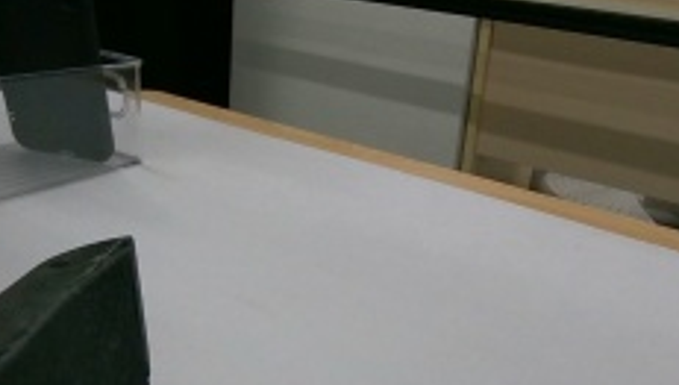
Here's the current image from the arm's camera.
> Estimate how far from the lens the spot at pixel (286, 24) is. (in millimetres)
1770 millimetres or so.
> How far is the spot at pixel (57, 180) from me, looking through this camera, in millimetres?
It's 426 millimetres away.
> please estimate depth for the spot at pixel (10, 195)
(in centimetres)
The camera is 40.2 centimetres from the spot at pixel (10, 195).
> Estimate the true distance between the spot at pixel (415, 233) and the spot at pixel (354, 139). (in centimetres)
Just about 136.6 centimetres.
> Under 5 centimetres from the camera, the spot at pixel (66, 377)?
No
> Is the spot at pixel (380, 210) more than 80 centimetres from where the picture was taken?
No
